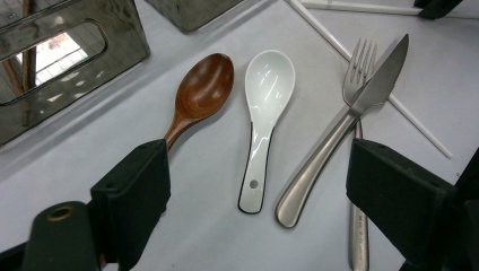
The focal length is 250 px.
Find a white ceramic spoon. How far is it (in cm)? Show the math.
Position in the image: (270, 71)
Endpoints: (263, 194), (271, 50)
Apparent size = sqrt((271 - 263)**2 + (194 - 50)**2) = 144 px
Actual size ~ 12.1 cm
Distance from the camera = focal length * actual size / apparent size = 250 * 12.1 / 144 = 21.0 cm
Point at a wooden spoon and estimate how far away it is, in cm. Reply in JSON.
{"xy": [205, 87], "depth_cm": 20.1}
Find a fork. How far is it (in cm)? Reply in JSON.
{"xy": [358, 76], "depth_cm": 23.2}
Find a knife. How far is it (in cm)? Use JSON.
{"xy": [373, 93], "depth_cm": 21.7}
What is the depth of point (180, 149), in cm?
19.3
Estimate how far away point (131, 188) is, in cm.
6.8
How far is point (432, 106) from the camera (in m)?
0.23
